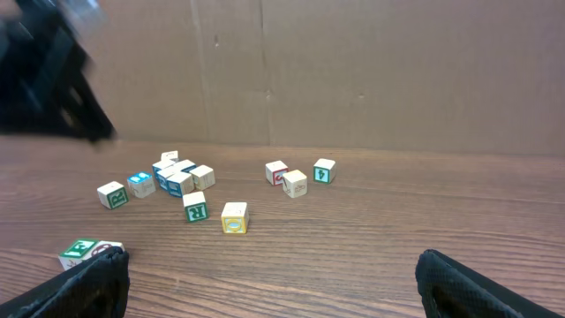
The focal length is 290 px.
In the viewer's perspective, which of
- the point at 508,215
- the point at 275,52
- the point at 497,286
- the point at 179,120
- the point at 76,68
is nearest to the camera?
the point at 497,286

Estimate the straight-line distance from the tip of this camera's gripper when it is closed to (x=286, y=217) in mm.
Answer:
321

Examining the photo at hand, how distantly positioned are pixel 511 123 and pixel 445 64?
171mm

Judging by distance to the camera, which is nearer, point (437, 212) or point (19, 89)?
point (19, 89)

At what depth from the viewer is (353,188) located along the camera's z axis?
0.47 metres

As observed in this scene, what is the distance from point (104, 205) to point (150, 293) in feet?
0.72

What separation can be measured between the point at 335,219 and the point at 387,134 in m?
0.27

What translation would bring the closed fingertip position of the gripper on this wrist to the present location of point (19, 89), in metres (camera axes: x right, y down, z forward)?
(-0.180, -0.082, 0.101)

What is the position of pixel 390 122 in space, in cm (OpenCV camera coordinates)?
(22.1, -7.1, 57.2)

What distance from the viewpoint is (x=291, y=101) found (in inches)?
23.35

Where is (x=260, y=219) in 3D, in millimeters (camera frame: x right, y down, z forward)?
(-27, 88, 410)

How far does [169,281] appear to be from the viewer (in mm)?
318

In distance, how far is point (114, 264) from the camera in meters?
0.09

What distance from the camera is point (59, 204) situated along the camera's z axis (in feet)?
1.53

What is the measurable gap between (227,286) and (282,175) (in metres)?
0.20

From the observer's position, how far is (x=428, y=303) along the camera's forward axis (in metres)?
0.09

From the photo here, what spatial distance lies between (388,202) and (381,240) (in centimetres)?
8.8

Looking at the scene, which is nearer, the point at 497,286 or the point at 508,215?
the point at 497,286

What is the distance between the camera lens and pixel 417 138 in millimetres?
575

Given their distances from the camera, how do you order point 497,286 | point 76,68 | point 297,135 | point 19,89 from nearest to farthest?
point 497,286
point 19,89
point 76,68
point 297,135

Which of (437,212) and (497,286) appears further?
(437,212)

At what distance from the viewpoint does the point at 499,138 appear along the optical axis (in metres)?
0.54

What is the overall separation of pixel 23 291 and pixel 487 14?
74.5 cm

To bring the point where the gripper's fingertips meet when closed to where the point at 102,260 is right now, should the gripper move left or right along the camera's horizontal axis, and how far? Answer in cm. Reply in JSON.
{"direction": "left", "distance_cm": 5.1}

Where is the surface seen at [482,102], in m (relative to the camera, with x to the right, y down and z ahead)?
(0.373, -0.101, 0.522)

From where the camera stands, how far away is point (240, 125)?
64.5 cm

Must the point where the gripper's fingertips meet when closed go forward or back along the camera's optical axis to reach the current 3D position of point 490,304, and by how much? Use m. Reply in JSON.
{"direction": "back", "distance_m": 0.031}
